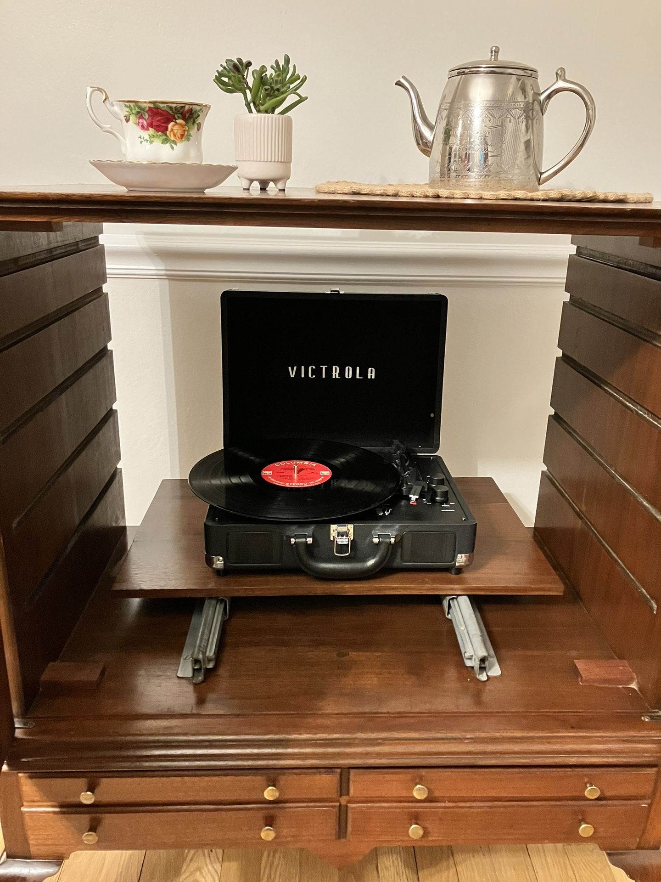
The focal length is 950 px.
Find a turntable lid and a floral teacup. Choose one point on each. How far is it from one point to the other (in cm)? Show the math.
Turntable lid: at (333, 367), depth ≈ 146.9 cm
Floral teacup: at (155, 128), depth ≈ 100.6 cm
Gap in the image plane ≈ 28.8 cm
Depth gap = 146.9 − 100.6 = 46.3 cm
Distance = √(gap in the image plane² + depth gap²) = √(28.8² + 46.3²) = 54.5 cm
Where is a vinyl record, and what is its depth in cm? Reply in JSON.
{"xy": [294, 479], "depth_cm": 132.5}
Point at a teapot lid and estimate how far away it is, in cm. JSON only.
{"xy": [494, 66], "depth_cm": 109.6}
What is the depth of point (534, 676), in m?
1.20
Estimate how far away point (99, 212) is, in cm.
98.3
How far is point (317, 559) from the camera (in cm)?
123.2
